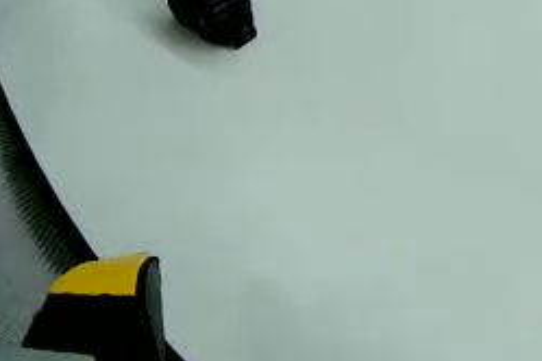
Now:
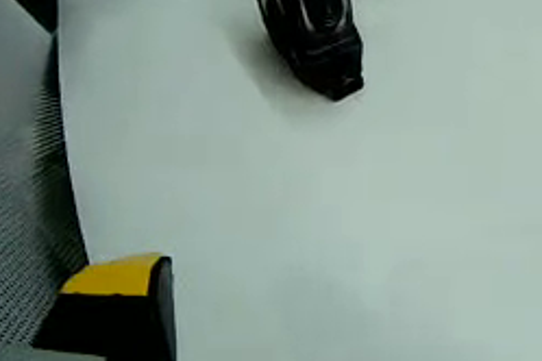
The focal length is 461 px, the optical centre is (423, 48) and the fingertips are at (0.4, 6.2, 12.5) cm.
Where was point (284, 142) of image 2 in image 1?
[197, 91]
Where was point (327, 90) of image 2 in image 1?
[229, 42]
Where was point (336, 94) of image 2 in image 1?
[237, 43]
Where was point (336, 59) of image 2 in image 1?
[233, 13]
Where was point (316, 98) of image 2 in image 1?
[220, 50]
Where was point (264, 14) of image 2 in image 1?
out of view
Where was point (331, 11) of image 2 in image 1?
out of view
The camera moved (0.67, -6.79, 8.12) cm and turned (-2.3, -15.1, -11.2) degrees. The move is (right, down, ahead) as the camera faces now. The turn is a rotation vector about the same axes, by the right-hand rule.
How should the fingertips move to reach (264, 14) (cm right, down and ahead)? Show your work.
Match in image 1: out of view, so can't triangulate
Depth ≈ 31.6 cm
Right of the camera ≈ -11.4 cm
Down from the camera ≈ -2.5 cm
Offset = (right, down, depth) - fingertips = (-11.4, -2.5, 31.6) - (0.4, 6.2, 12.5) = (-11.8, -8.7, 19.1) cm
Between the fingers? no
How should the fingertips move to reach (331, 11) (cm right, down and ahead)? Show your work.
Match in image 1: out of view, so can't triangulate
Depth ≈ 27.1 cm
Right of the camera = (x - centre x) × depth / focal length = (331 - 423) × 27.1 / 461 = -5.4 cm
Down from the camera = (y - centre y) × depth / focal length = (11 - 48) × 27.1 / 461 = -2.2 cm
Offset = (right, down, depth) - fingertips = (-5.4, -2.2, 27.1) - (0.4, 6.2, 12.5) = (-5.8, -8.4, 14.6) cm
Between the fingers? no
